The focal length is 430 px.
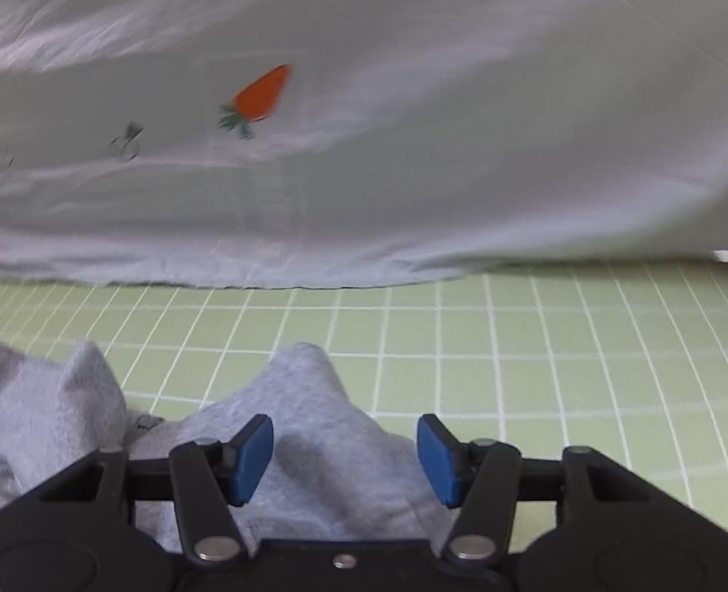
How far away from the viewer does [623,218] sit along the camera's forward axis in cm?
29.2

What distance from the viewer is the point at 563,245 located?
320 mm

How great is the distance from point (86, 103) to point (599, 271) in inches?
18.18

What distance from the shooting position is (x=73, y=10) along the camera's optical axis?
22.0 cm

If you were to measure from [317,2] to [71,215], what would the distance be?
357mm

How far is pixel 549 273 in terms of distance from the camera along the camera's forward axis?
34.3 cm

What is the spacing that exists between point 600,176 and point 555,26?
4.70 inches

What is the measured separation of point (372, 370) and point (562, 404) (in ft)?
0.418

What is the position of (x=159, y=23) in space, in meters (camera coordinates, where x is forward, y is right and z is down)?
(0.235, -0.138, -0.191)

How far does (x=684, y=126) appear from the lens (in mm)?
233

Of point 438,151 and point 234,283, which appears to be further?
point 234,283

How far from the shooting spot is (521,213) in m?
0.321

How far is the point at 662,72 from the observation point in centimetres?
21.2

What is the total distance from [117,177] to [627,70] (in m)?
0.428

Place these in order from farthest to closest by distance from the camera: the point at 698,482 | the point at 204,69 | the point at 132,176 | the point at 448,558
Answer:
the point at 132,176 > the point at 204,69 > the point at 698,482 > the point at 448,558

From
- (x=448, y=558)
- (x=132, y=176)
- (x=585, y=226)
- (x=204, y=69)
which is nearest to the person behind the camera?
(x=448, y=558)

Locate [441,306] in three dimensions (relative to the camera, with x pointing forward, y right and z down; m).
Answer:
(0.327, 0.059, 0.008)

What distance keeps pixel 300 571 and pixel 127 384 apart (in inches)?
11.96

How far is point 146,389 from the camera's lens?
0.292 meters

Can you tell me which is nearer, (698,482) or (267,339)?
(698,482)

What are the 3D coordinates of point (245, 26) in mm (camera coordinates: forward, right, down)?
(240, -75, -178)

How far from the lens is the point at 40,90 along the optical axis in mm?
274

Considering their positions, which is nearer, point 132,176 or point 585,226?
point 585,226
